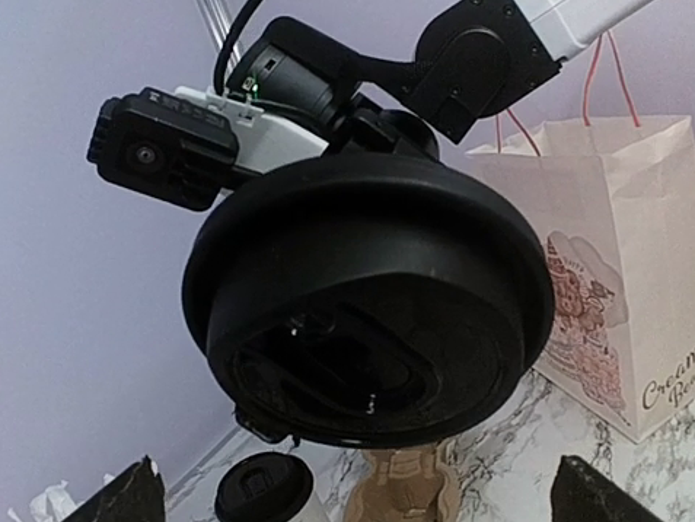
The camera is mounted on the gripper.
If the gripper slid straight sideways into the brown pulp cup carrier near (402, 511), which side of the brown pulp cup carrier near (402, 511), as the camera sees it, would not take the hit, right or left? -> right
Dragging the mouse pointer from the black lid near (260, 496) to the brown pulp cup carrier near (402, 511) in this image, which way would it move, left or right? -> right
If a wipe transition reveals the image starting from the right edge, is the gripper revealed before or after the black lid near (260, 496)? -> before
